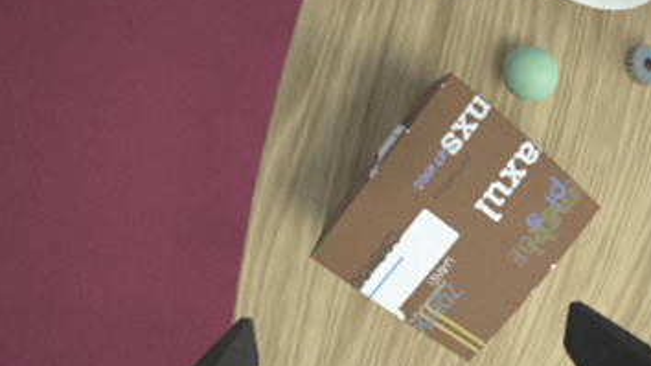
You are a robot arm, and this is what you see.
The off-center distance of the box located at column 455, row 219 from the gripper centerline is 3 centimeters to the right.
The off-center distance of the gear from the gripper centerline is 21 centimeters to the right.
The off-center distance of the ball from the gripper centerline is 9 centimeters to the right.
The approach depth from the fingertips to the ball is about 16 centimeters.
The axial distance from the jaws to the gear is 19 centimeters.
The photo places the box located at column 455, row 219 at a depth of 22 centimeters.
Depth-wise, along the approach, the surface at column 412, row 87 lies in front of the fingers by 20 centimeters.
